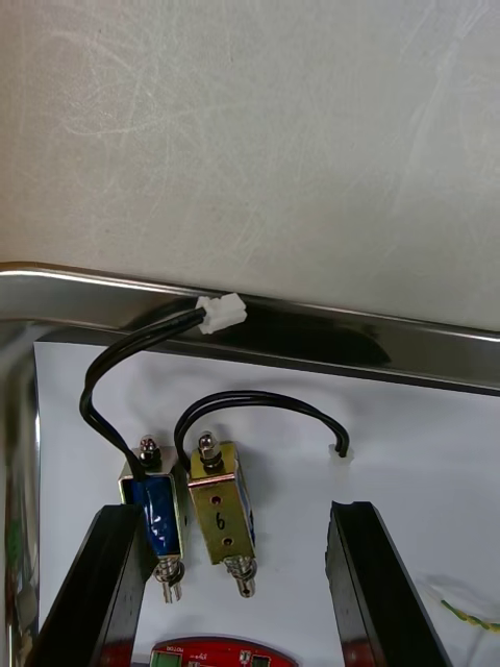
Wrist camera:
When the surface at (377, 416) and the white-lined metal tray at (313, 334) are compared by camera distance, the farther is the surface at (377, 416).
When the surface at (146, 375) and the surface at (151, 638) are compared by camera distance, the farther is the surface at (151, 638).
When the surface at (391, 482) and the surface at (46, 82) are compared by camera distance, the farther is the surface at (391, 482).
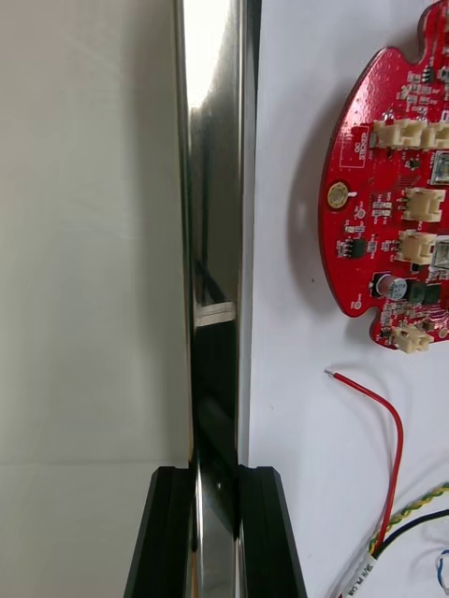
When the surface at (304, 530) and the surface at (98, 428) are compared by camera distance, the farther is the surface at (304, 530).
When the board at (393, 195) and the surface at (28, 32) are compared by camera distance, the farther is the board at (393, 195).
